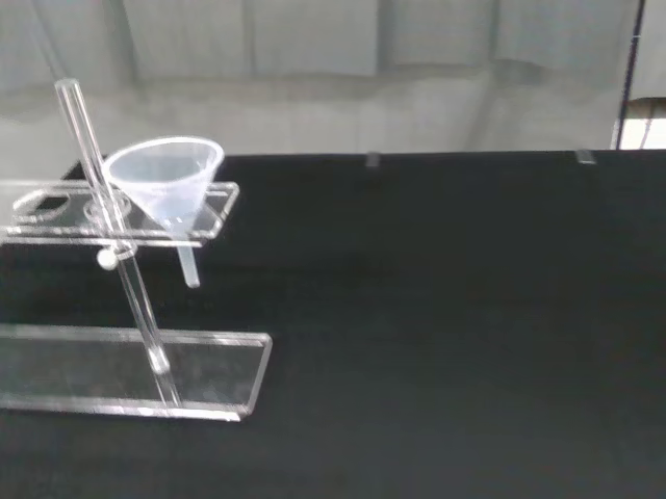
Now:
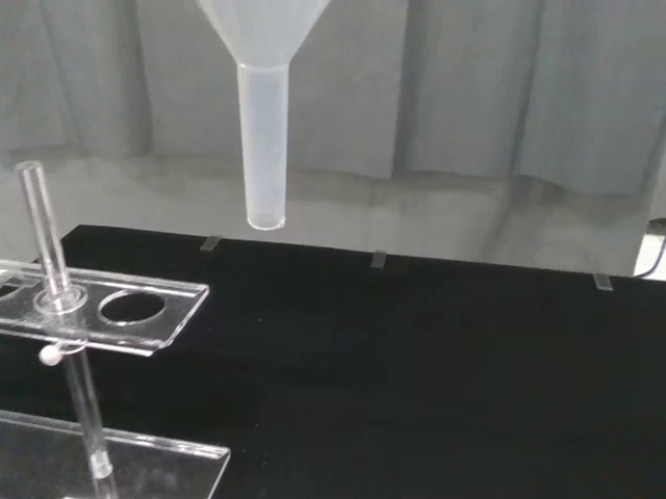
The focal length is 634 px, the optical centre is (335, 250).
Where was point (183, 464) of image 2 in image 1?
[231, 353]
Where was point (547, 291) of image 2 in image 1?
[534, 168]
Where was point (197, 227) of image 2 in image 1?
hidden
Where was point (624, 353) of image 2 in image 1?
[610, 213]
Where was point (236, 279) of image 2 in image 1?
[242, 192]
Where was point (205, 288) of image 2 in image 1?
[235, 187]
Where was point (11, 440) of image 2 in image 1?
[70, 352]
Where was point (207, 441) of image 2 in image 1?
[249, 330]
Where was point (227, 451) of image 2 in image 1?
[268, 338]
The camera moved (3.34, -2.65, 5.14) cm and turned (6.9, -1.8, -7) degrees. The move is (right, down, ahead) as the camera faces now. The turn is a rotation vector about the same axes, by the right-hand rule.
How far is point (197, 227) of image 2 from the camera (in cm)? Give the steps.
Same point in image 1: hidden, so can't triangulate
Estimated depth: about 103.4 cm
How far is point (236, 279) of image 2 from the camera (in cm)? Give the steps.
Same point in image 1: (242, 192)
Lens distortion: small
With the camera's turn undone = (242, 192) rotated by (-6.9, 1.8, 7) degrees = (266, 259)
Disparity in x = 266 - 236 = 30 px
Pixels from centre = 266 - 335 = -69 px
Depth = (focal length * move right - pixels from centre * move ahead) / disparity = (634 * 3.34 - (-69) * 5.14) / 30 = (2117.56 - (-354.66)) / 30 = 2472.22 / 30 = 82.4 cm
